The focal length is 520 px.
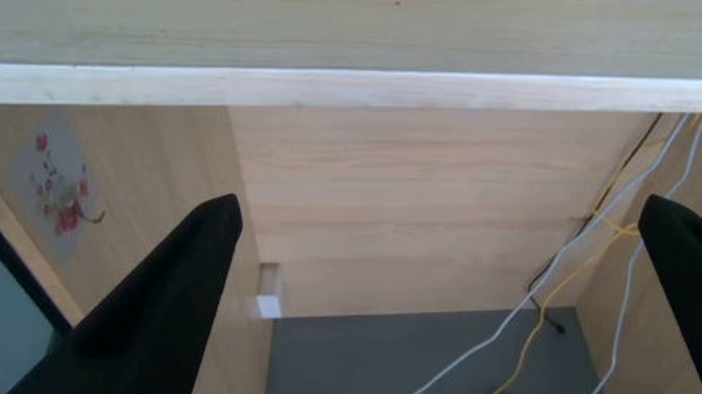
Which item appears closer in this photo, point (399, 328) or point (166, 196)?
point (166, 196)

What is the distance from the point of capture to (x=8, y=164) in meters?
0.31

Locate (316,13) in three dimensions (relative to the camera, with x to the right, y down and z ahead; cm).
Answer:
(-1.6, -8.5, 25.0)

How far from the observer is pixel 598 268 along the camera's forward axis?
107.1cm

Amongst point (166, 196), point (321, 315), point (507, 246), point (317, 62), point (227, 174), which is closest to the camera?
point (317, 62)

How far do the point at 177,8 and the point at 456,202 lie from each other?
764mm

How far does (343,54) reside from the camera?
0.23 meters

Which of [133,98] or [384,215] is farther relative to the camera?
[384,215]

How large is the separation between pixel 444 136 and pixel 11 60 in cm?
69.4

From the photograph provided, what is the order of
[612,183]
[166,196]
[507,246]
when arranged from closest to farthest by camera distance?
[166,196]
[612,183]
[507,246]

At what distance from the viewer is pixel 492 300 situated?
1.18 metres

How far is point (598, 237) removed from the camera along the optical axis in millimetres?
1017

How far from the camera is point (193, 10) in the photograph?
9.84 inches

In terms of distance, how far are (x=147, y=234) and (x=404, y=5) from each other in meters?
0.34

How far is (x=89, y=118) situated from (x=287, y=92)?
247 mm

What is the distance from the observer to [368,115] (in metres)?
0.82

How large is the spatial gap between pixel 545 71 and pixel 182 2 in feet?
0.55

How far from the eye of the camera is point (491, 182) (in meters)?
0.92

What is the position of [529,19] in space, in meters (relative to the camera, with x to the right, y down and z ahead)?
(0.088, -0.087, 0.252)

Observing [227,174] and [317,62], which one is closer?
[317,62]

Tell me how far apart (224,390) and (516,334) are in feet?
2.25

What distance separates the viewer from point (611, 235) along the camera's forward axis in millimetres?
1013

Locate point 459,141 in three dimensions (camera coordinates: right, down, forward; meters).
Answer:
(0.182, -0.091, 0.857)
